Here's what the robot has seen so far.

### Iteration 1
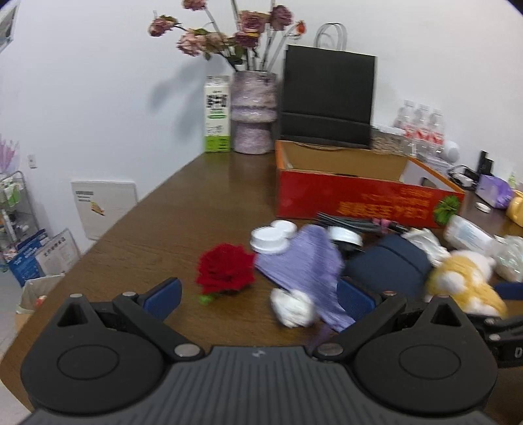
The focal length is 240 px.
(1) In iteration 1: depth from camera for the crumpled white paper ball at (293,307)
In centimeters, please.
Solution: 17.6
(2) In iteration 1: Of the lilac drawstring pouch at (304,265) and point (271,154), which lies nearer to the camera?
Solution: lilac drawstring pouch at (304,265)

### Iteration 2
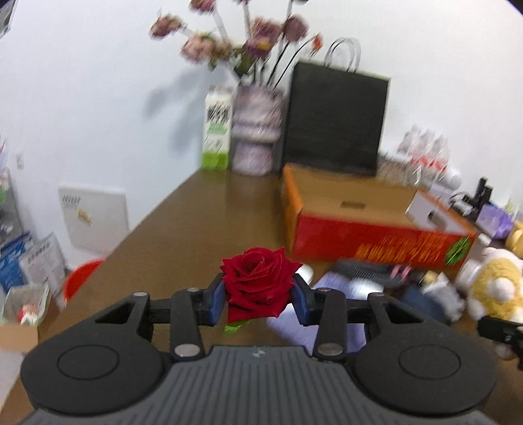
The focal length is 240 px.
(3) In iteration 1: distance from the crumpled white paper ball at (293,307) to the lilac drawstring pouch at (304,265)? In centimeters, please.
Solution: 8.4
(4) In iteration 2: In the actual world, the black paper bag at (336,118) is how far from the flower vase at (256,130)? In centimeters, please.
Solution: 21.2

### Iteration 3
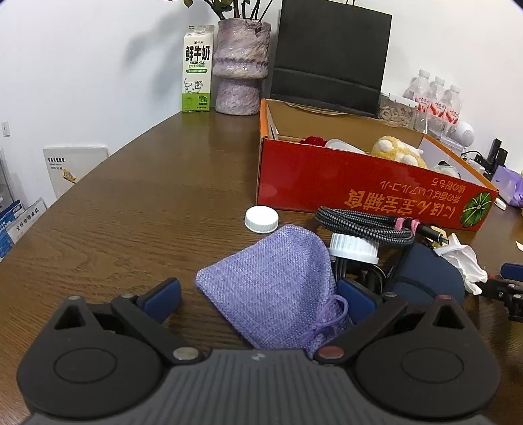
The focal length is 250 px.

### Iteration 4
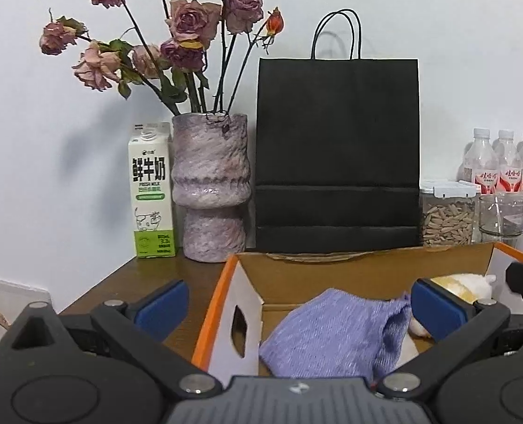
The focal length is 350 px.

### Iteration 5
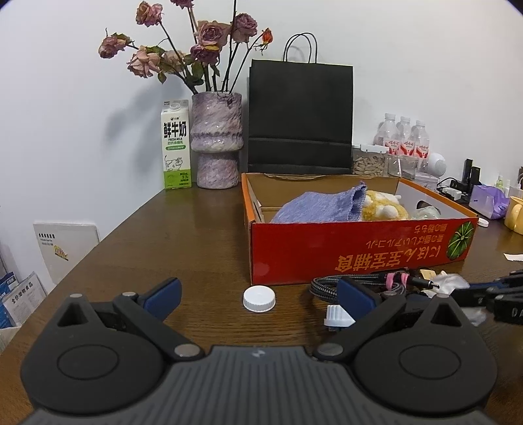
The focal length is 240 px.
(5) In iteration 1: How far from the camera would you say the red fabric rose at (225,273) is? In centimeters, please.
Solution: 20.7
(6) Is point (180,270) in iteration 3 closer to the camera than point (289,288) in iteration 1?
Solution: yes
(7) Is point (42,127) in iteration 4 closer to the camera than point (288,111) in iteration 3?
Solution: no
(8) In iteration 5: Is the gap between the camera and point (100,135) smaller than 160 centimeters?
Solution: yes
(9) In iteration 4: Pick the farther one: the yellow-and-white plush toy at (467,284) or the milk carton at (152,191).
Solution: milk carton
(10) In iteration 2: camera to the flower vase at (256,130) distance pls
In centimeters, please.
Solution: 59.7
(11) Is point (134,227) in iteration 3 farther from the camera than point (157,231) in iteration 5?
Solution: no
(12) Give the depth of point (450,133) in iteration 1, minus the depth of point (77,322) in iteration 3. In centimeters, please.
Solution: 58.4
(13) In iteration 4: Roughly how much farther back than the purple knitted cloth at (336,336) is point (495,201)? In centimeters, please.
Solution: 25.1
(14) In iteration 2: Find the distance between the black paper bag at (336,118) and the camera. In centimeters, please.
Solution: 57.6
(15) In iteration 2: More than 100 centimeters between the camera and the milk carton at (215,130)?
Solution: no
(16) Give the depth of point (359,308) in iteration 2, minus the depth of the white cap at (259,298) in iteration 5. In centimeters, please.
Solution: -12.3
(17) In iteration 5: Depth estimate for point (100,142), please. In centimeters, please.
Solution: 66.3
